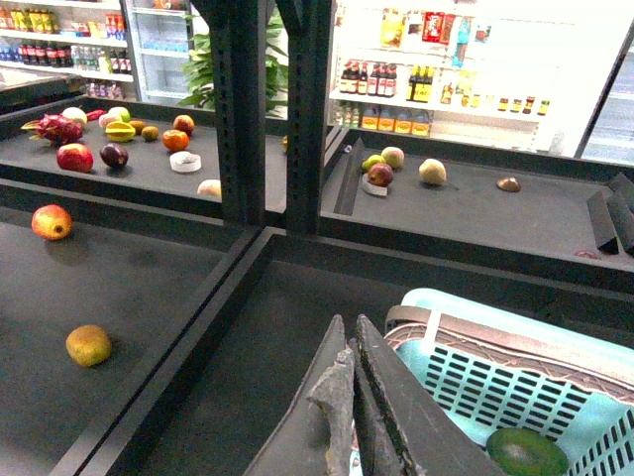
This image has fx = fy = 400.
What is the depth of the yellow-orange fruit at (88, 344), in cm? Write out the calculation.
Physical span ~ 6.9 cm
Endpoints: (79, 326), (98, 364)
Span in pixels = sqrt((98 - 79)**2 + (364 - 326)**2) = 42 px
Distance from the camera = focal length * physical span / span in pixels = 400 * 6.9 / 42 = 65.7 cm
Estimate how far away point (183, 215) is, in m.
0.91
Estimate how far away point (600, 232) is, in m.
1.07
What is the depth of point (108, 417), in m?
0.49
